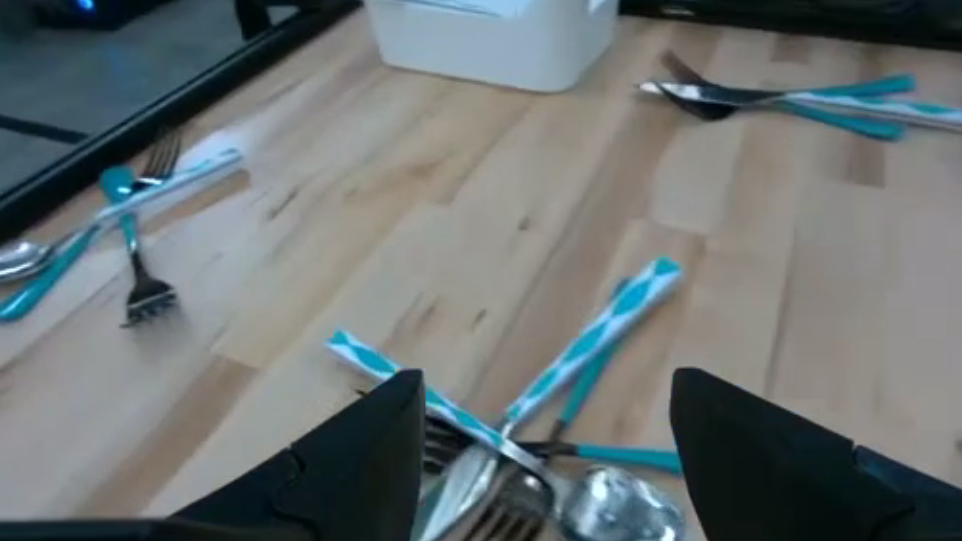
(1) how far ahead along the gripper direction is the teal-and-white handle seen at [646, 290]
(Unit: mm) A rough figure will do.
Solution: 191 millimetres.
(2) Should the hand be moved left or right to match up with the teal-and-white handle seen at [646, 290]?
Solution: Right.
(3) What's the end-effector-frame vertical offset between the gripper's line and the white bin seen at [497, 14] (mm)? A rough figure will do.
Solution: 90 millimetres up.
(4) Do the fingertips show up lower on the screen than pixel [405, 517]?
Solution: No.
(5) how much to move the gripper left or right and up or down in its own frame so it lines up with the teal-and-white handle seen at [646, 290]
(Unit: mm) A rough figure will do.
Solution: 65 millimetres to the right; 49 millimetres down.
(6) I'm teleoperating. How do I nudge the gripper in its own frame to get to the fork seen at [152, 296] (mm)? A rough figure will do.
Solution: 199 millimetres to the left; 64 millimetres down; 222 millimetres forward.
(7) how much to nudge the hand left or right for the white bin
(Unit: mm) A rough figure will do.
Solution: 8 millimetres to the left.
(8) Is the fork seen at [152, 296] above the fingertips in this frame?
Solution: Yes.
